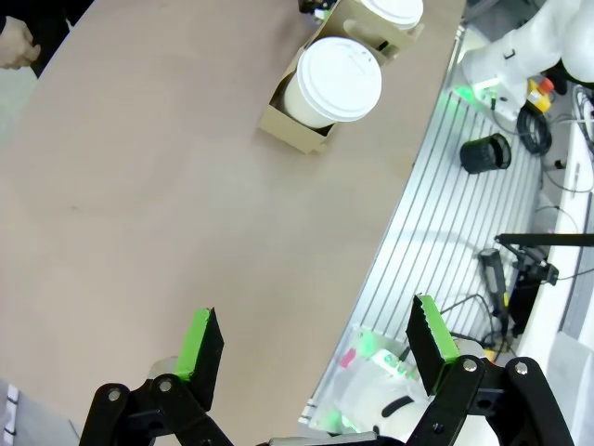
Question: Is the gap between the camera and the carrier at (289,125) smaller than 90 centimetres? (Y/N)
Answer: Y

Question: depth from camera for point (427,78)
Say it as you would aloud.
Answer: Fifty-four centimetres

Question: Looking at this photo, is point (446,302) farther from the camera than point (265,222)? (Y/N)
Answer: Y

